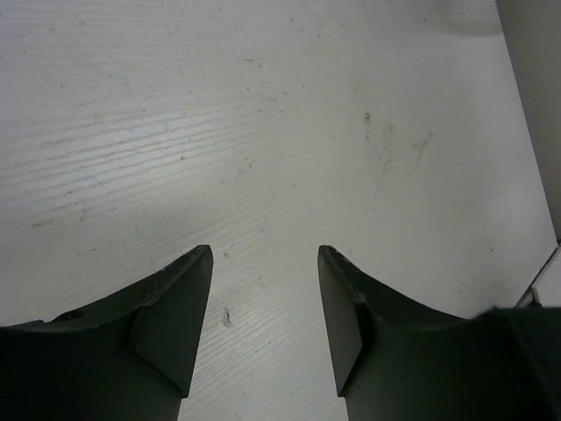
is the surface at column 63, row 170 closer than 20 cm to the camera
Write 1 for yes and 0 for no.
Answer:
1
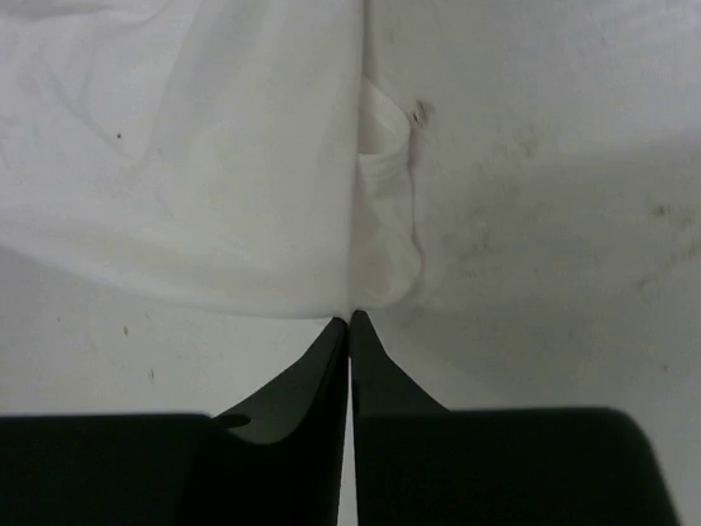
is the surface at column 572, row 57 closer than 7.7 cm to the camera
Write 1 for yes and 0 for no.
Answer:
0
